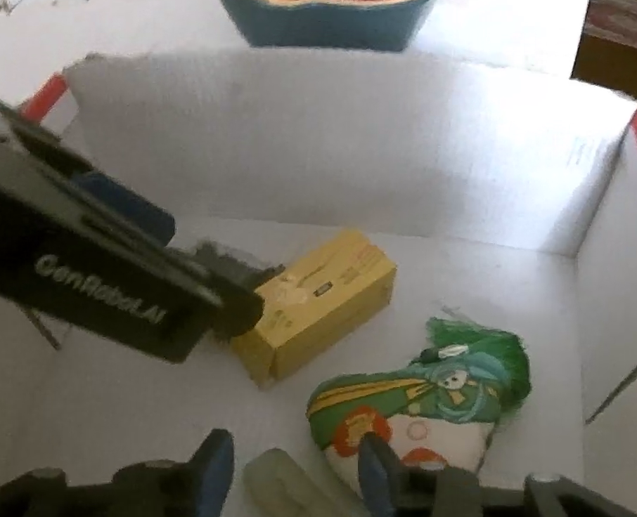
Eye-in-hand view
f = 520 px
Question: How far is the box at (346, 151) from where the picture was taken?
Options: 51.2 cm | 6.4 cm | 12.8 cm | 25.6 cm
Answer: 25.6 cm

Question: How far are the box at (346, 151) and the carton at (317, 298) from each other?
Options: 13.6 cm | 7.7 cm | 4.3 cm | 2.4 cm
Answer: 7.7 cm

Question: What is the depth value of the spot at (80, 96)?
Options: 70.1 cm | 41.6 cm | 14.7 cm | 24.8 cm
Answer: 24.8 cm

Question: the depth at the carton at (317, 298)?
Options: 22.9 cm | 11.3 cm
Answer: 22.9 cm

Question: Which one's nearer, the spot at (264, 280) or the spot at (304, 189)?
Options: the spot at (304, 189) | the spot at (264, 280)
Answer: the spot at (264, 280)

Question: How far does the spot at (565, 37) sit from the spot at (260, 396)?
Options: 237.6 cm | 126.7 cm | 445.5 cm
Answer: 126.7 cm

Question: Estimate the distance from the camera to the spot at (565, 37).
Options: 511.6 cm | 1090.2 cm | 240.1 cm | 112.7 cm
Answer: 112.7 cm

Question: Kindly provide the distance between the spot at (80, 96) and the spot at (264, 280).
Options: 22.9 cm | 37.6 cm | 14.0 cm | 61.5 cm
Answer: 14.0 cm

